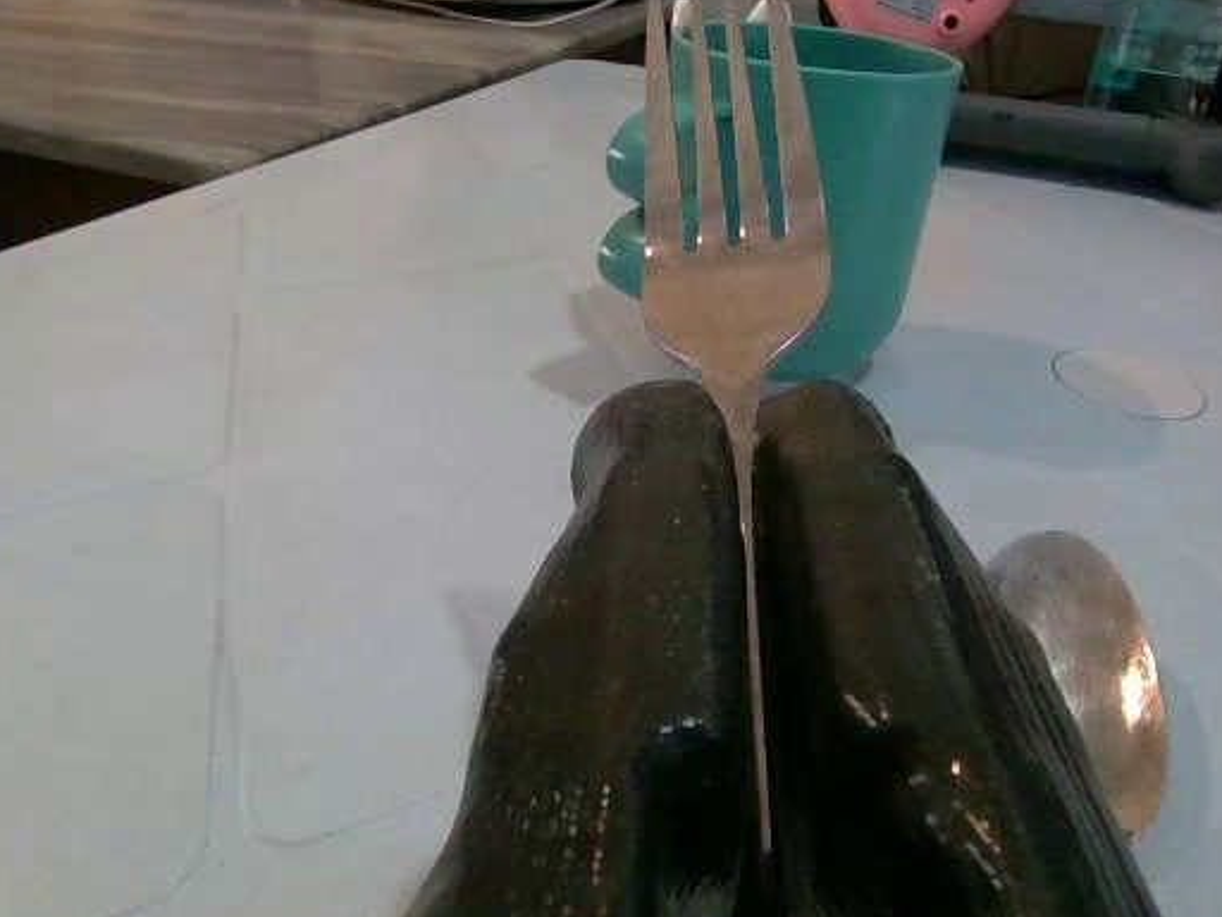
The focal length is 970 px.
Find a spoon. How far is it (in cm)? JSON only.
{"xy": [1082, 660], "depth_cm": 16.4}
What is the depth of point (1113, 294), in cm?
36.7
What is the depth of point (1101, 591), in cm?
17.7
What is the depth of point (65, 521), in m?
0.206
